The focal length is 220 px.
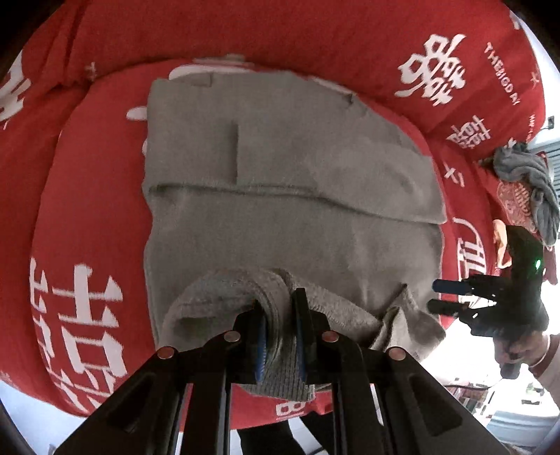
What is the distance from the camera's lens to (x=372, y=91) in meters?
0.32

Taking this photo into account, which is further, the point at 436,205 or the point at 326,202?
the point at 436,205

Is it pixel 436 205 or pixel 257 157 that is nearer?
pixel 257 157

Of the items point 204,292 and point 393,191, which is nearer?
point 204,292

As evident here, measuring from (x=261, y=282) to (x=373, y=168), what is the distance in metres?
0.25

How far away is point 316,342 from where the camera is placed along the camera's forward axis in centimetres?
7.5

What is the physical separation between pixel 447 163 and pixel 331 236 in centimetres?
52.7

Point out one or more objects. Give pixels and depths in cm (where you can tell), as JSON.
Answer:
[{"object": "red blanket", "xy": [70, 174]}, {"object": "crumpled grey cloth", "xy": [525, 174]}, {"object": "grey knit garment", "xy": [280, 174], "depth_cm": 21.3}]

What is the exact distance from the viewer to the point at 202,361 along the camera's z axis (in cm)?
6.3

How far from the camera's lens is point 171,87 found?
18.2cm

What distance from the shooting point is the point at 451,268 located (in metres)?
0.33

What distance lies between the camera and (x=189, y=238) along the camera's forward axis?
0.17 meters

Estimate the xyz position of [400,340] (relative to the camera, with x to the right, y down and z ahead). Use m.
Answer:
(0.141, 0.117, 0.203)

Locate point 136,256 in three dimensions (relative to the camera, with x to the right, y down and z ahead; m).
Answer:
(-0.128, 0.015, 0.162)

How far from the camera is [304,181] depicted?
0.735 ft

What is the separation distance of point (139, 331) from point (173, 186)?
13.6 centimetres

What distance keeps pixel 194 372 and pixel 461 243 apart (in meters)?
0.55

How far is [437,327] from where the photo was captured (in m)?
0.22
